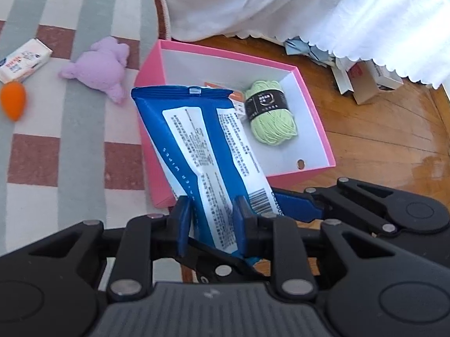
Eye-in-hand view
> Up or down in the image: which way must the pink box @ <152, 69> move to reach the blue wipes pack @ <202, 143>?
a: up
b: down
b
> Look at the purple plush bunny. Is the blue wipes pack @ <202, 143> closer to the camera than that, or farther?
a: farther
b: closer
b
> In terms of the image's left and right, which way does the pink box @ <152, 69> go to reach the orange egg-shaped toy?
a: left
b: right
a
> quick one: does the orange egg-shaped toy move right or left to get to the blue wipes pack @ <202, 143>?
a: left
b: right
b
